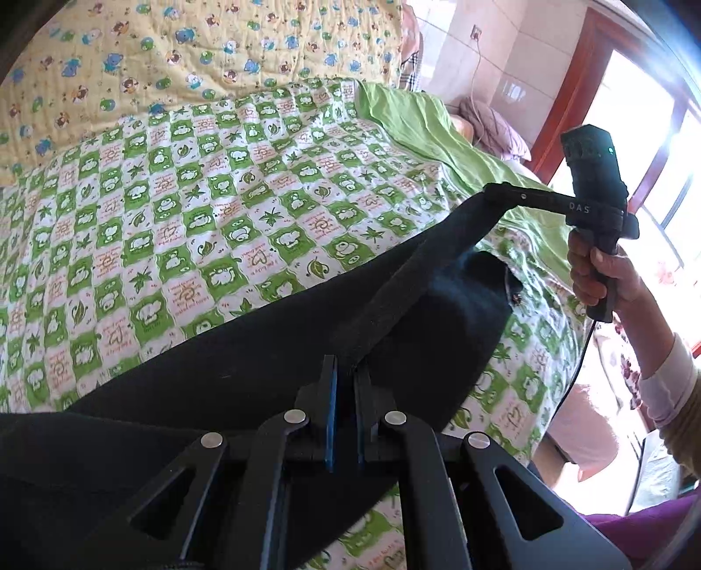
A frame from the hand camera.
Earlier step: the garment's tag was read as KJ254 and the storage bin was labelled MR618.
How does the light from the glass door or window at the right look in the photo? Very bright and overexposed
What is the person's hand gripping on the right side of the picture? It is gripping the handle of a black hand-held gripper device.
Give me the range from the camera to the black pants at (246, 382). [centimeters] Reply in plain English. The camera is separated from the black pants at (246, 382) by 15.0 cm.
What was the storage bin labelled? MR618
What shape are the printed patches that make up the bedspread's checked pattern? Roughly square
